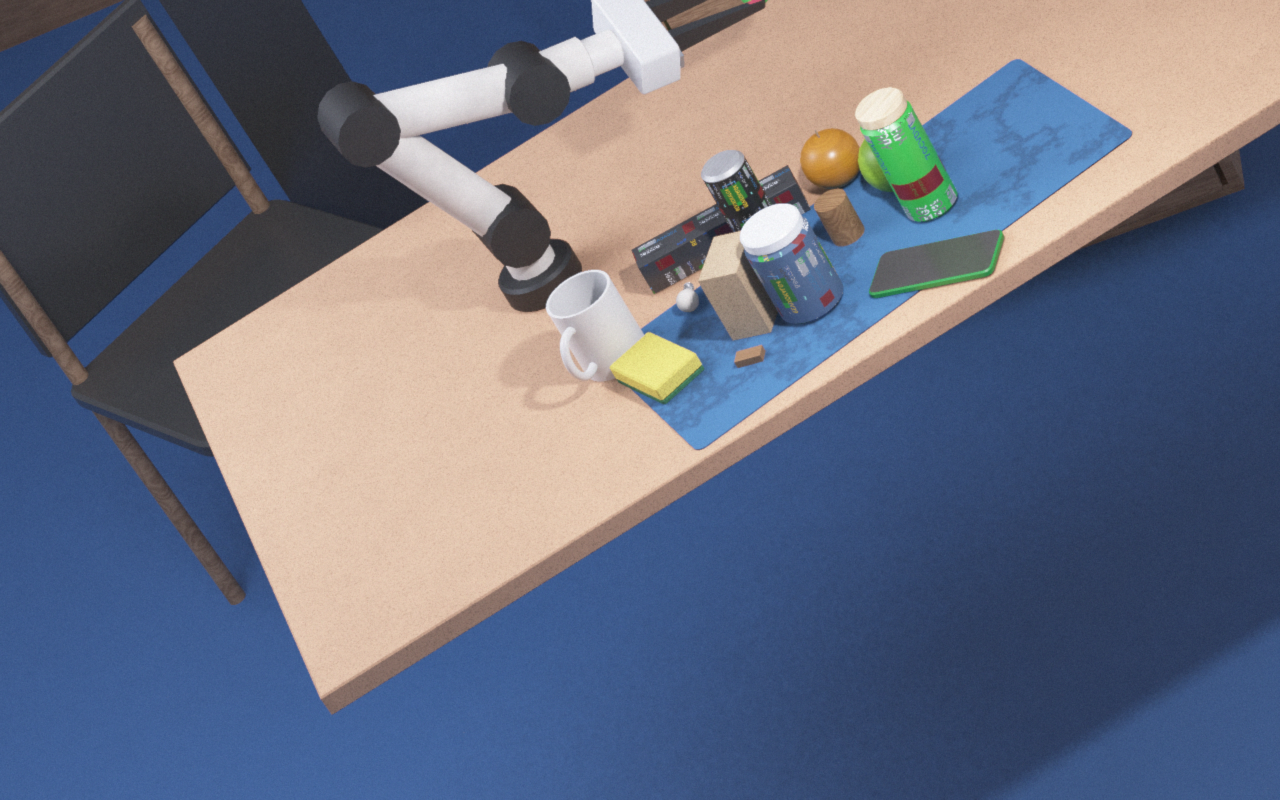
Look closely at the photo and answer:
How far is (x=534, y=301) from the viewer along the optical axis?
15.157 feet

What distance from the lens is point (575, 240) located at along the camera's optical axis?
4712 mm

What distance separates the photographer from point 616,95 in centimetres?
492.3

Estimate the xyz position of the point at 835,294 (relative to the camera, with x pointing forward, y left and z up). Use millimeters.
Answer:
(4346, -212, 114)

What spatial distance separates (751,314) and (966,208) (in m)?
0.263

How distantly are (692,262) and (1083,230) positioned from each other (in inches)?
19.23

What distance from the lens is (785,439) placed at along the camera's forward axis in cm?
570.1

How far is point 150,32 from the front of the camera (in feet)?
18.826

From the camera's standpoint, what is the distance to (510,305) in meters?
4.657

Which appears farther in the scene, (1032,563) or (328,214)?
(328,214)

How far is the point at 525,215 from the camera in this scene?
457.1 centimetres

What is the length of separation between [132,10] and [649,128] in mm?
1186

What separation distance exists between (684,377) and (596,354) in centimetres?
11.8

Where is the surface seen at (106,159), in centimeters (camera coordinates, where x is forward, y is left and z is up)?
(575.1, 76.6, 34.5)

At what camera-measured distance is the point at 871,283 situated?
4.342 meters

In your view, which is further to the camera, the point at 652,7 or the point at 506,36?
the point at 506,36

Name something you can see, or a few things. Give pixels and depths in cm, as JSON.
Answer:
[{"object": "jar", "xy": [791, 264], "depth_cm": 430.3}]
